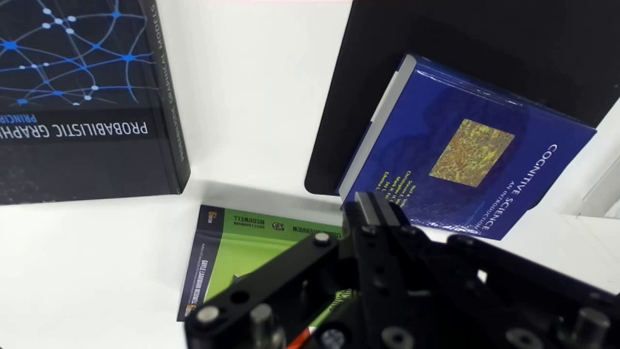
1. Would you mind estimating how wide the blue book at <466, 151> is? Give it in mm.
~186mm
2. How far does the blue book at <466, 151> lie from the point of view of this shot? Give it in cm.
~37.4cm
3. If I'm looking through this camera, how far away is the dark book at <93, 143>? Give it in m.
~0.297m
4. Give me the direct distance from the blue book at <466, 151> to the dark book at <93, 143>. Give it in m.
~0.379m
